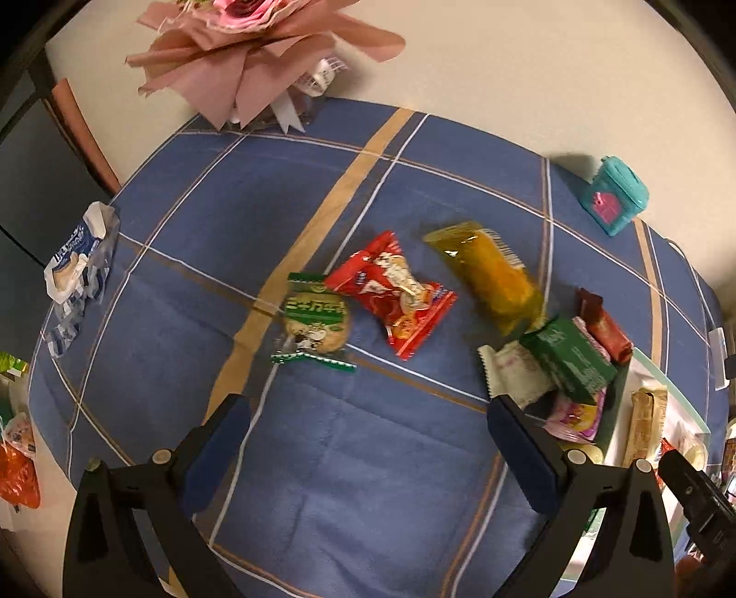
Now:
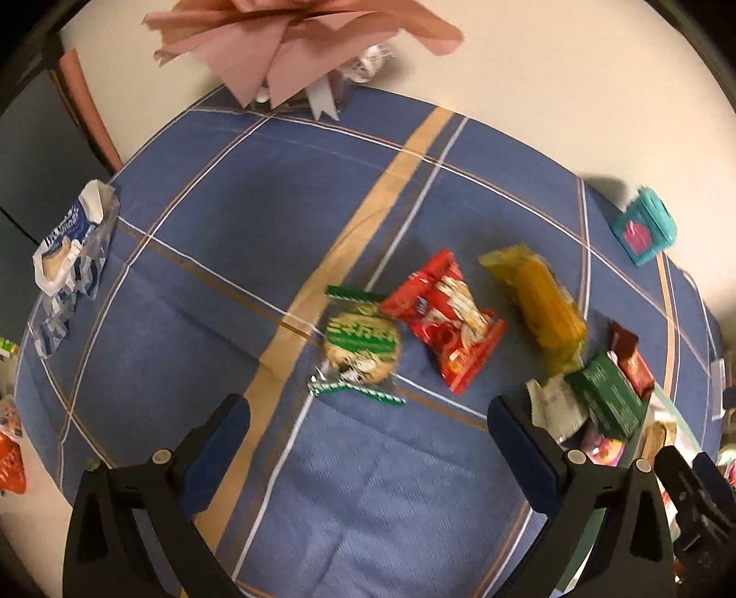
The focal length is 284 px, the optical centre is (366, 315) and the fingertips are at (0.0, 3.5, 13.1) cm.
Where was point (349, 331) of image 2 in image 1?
[304, 307]
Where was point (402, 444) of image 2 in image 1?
[357, 408]
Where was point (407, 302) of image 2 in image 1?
[347, 276]
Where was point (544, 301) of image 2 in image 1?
[491, 269]
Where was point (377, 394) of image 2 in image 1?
[331, 361]
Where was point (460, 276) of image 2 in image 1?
[397, 251]
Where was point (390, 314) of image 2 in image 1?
[334, 288]
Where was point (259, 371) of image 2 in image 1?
[234, 349]
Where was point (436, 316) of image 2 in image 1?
[373, 286]
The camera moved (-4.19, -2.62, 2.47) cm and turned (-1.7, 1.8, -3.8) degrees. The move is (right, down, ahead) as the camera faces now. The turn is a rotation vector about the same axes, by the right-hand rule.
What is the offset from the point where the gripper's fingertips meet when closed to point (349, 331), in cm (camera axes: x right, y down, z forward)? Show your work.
Same point in image 1: (304, 307)
Lens distortion: small
With the camera's turn undone = (304, 307) rotated by (1.7, -1.8, 3.8) degrees = (295, 294)
Disparity in x = 295 − 349 = -54 px
Pixels from centre = 295 − 366 = -71 px
Depth = (focal length × move right − pixels from centre × move ahead) ÷ disparity = (284 × (-4.19) − (-71) × 2.47) ÷ (-54) = (-1189.96 − (-175.37)) ÷ (-54) = -1014.59 ÷ (-54) = 18.8 cm
Right of the camera = (x − centre x) × depth ÷ focal length = (349 − 366) × 18.8 ÷ 284 = -1.1 cm
Down from the camera = (y − centre y) × depth ÷ focal length = (331 − 315) × 18.8 ÷ 284 = 1.1 cm
Offset = (right, down, depth) − fingertips = (-1.1, 1.1, 18.8) − (0.0, 3.5, 13.1) = (-1.1, -2.4, 5.7) cm
If I closed now, would that point be between the fingertips? no
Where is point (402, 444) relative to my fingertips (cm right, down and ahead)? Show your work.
Same point in image 1: (357, 408)
Lens distortion: small
With the camera's turn undone = (357, 408) rotated by (1.7, -1.8, 3.8) degrees = (342, 398)
Disparity in x = 342 − 402 = -60 px
Pixels from centre = 342 − 366 = -24 px
Depth = (focal length × move right − pixels from centre × move ahead) ÷ disparity = (284 × (-4.19) − (-24) × 2.47) ÷ (-60) = (-1189.96 − (-59.28)) ÷ (-60) = -1130.68 ÷ (-60) = 18.8 cm
Right of the camera ≈ 2.6 cm
Down from the camera ≈ 9.2 cm
Offset = (right, down, depth) − fingertips = (2.6, 9.2, 18.8) − (0.0, 3.5, 13.1) = (2.6, 5.7, 5.7) cm
If I closed now, would that point be between the fingertips? no
